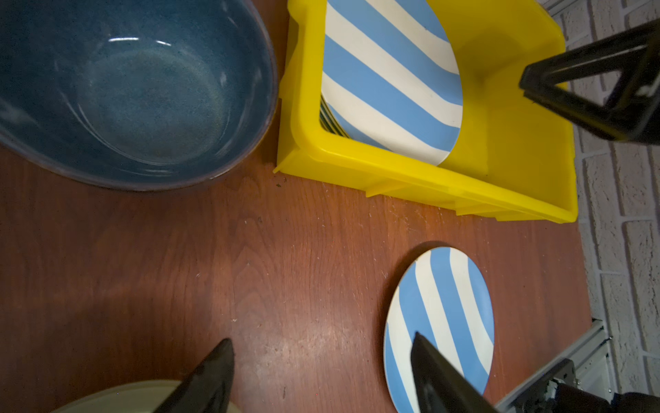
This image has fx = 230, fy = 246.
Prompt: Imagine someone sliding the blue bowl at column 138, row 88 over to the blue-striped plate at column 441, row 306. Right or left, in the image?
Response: right

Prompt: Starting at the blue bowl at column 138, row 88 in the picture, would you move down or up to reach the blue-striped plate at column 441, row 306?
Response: down

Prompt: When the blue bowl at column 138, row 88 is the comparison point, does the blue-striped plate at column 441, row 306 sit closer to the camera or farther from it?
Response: farther

